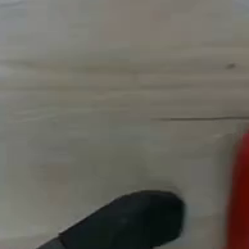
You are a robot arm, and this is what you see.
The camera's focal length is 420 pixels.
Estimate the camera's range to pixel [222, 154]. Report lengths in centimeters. 9.9
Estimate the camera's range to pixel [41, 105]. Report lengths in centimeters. 9.7
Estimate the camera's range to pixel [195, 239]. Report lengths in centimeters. 10.9
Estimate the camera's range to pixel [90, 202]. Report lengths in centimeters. 10.6
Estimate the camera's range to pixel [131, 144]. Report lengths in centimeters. 10.0
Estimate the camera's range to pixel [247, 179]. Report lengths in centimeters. 9.3
